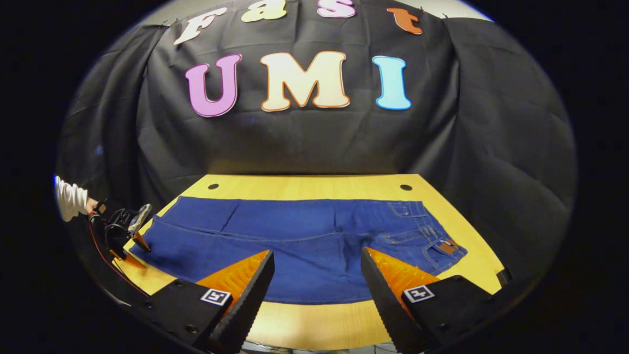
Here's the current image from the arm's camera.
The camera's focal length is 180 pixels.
- Does the surface at (371, 82) appear closer to the camera than the surface at (385, 126) in this picture?
- yes
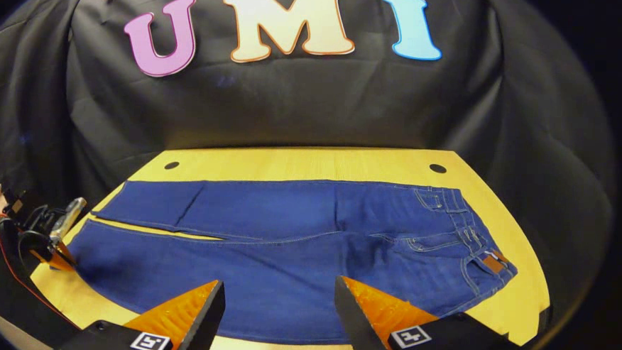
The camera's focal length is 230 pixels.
- Does the surface at (253, 111) appear closer to the camera than the surface at (351, 321) in this picture?
- no
